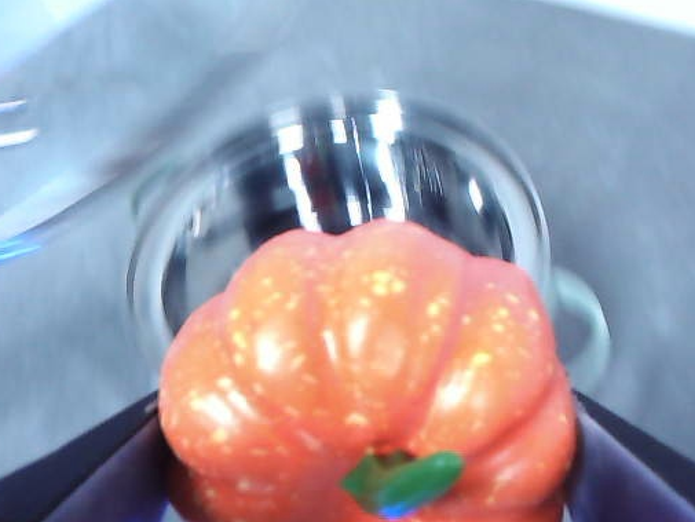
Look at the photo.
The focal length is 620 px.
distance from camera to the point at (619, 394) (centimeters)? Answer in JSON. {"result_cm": 41.1}
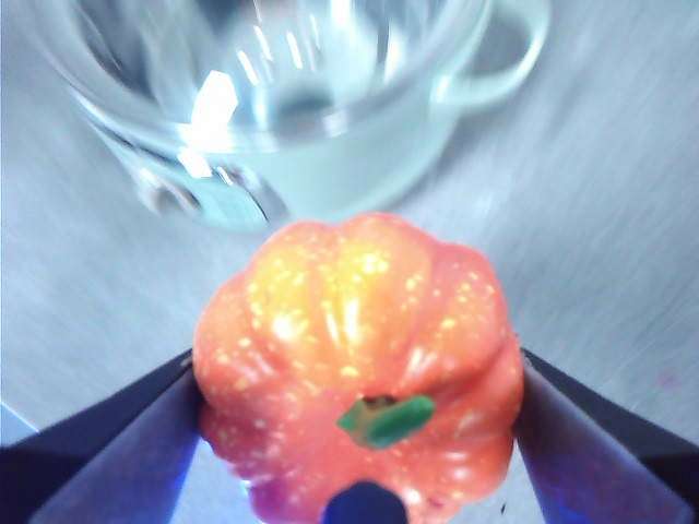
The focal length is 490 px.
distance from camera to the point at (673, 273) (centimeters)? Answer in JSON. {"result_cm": 33.7}
